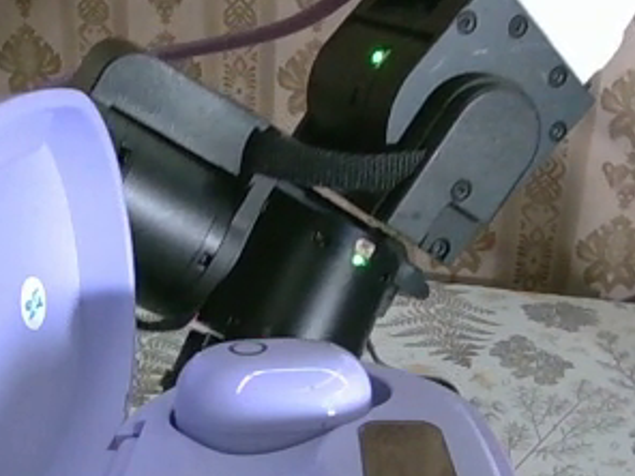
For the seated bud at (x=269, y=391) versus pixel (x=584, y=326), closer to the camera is the seated bud at (x=269, y=391).
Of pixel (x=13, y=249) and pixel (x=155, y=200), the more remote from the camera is pixel (x=155, y=200).
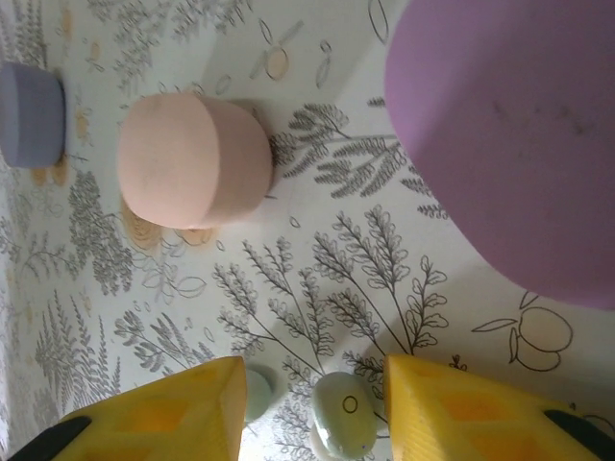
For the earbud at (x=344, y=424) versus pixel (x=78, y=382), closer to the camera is the earbud at (x=344, y=424).
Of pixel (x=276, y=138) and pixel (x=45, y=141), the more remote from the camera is pixel (x=45, y=141).
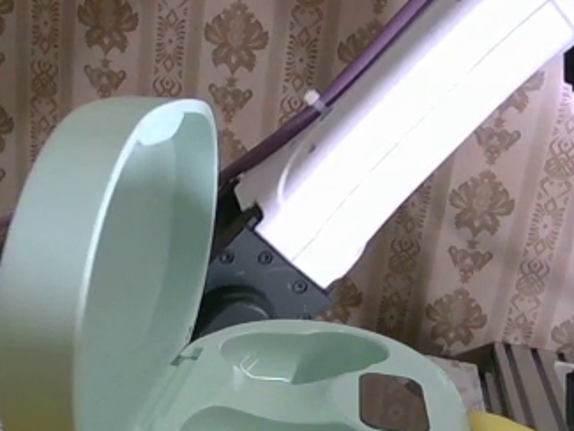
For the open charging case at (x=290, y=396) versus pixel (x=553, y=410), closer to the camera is the open charging case at (x=290, y=396).
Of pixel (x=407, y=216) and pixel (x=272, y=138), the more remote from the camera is pixel (x=407, y=216).
